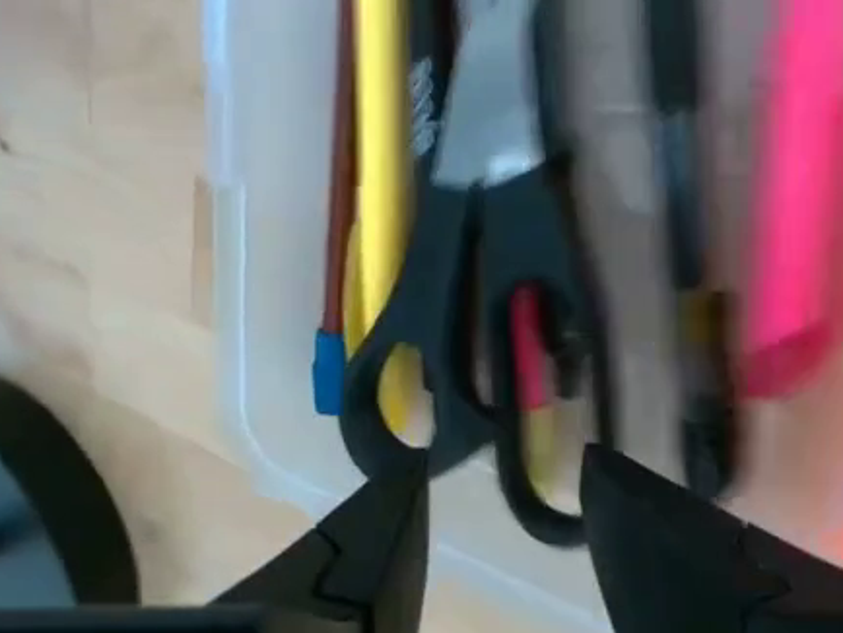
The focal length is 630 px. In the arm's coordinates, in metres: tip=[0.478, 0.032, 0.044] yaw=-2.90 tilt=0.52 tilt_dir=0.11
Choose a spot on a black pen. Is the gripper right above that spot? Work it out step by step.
Black pen: pixel (682, 230)
Going straight down, the gripper lands at: (541, 428)
Error right in the image ~ 0.022 m
Error up in the image ~ 0.039 m
Image right, in the arm's axes = (cos(yaw), sin(yaw)) = (cos(-2.90), sin(-2.90)) = (-0.971, -0.239)
Image up, in the arm's axes = (-sin(yaw), cos(yaw)) = (0.239, -0.971)
Move = error right * image right + error up * image up = 0.022 * (-0.971, -0.239) + 0.039 * (0.239, -0.971) = (-0.012, -0.043) m
Target = tip + move = (0.478, 0.032) + (-0.012, -0.043) = (0.466, -0.011) m
Distance to move = sqrt((-0.012)**2 + (-0.043)**2) = 0.045 m
Lined up (within 0.02 m)? 0.045 >= 0.02, so no
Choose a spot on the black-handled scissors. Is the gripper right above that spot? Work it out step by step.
Black-handled scissors: pixel (484, 292)
Going straight down, the gripper lands at: (541, 428)
Error right in the image ~ -0.011 m
Error up in the image ~ 0.026 m
Image right, in the arm's axes = (cos(yaw), sin(yaw)) = (cos(-2.90), sin(-2.90)) = (-0.971, -0.239)
Image up, in the arm's axes = (-sin(yaw), cos(yaw)) = (0.239, -0.971)
Move = error right * image right + error up * image up = -0.011 * (-0.971, -0.239) + 0.026 * (0.239, -0.971) = (0.017, -0.023) m
Target = tip + move = (0.478, 0.032) + (0.017, -0.023) = (0.495, 0.009) m
Distance to move = sqrt(0.017**2 + (-0.023)**2) = 0.029 m
Lined up (within 0.02 m)? 0.029 >= 0.02, so no
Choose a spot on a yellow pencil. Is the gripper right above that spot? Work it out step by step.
Yellow pencil: pixel (379, 158)
Going straight down, the gripper lands at: (541, 428)
Error right in the image ~ -0.040 m
Error up in the image ~ 0.052 m
Image right, in the arm's axes = (cos(yaw), sin(yaw)) = (cos(-2.90), sin(-2.90)) = (-0.971, -0.239)
Image up, in the arm's axes = (-sin(yaw), cos(yaw)) = (0.239, -0.971)
Move = error right * image right + error up * image up = -0.040 * (-0.971, -0.239) + 0.052 * (0.239, -0.971) = (0.051, -0.041) m
Target = tip + move = (0.478, 0.032) + (0.051, -0.041) = (0.529, -0.009) m
Distance to move = sqrt(0.051**2 + (-0.041)**2) = 0.065 m
Lined up (within 0.02 m)? 0.065 >= 0.02, so no
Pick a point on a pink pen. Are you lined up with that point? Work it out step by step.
Pink pen: pixel (807, 175)
Going straight down, the gripper lands at: (541, 428)
Error right in the image ~ 0.041 m
Error up in the image ~ 0.048 m
Image right, in the arm's axes = (cos(yaw), sin(yaw)) = (cos(-2.90), sin(-2.90)) = (-0.971, -0.239)
Image up, in the arm's axes = (-sin(yaw), cos(yaw)) = (0.239, -0.971)
Move = error right * image right + error up * image up = 0.041 * (-0.971, -0.239) + 0.048 * (0.239, -0.971) = (-0.028, -0.056) m
Target = tip + move = (0.478, 0.032) + (-0.028, -0.056) = (0.450, -0.024) m
Distance to move = sqrt((-0.028)**2 + (-0.056)**2) = 0.063 m
Lined up (within 0.02 m)? 0.063 >= 0.02, so no
